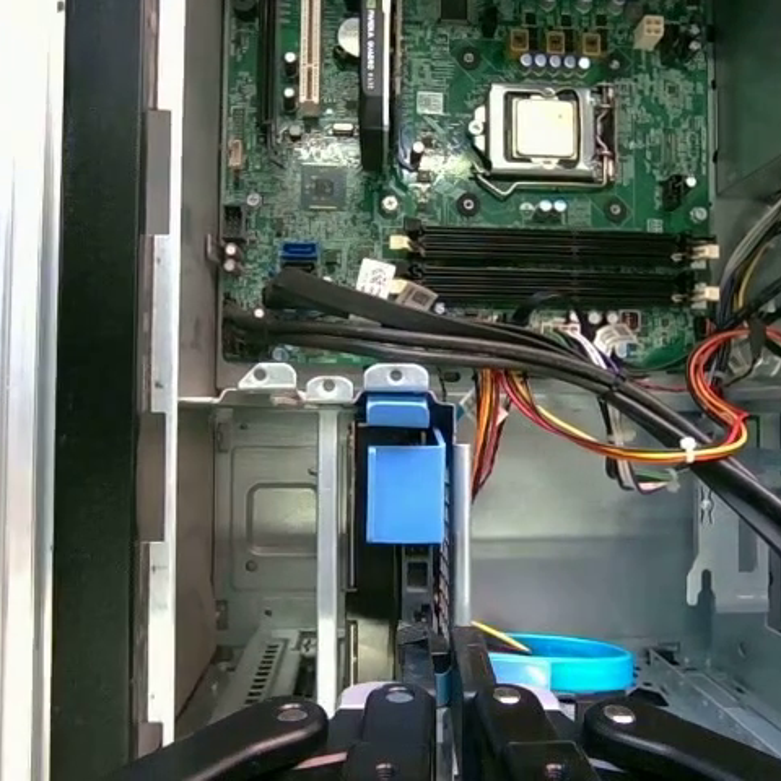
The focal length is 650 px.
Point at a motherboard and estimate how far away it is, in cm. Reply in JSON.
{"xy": [464, 158], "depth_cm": 32.1}
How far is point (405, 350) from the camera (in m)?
0.245
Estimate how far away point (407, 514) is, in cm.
17.2
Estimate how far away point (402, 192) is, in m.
0.319
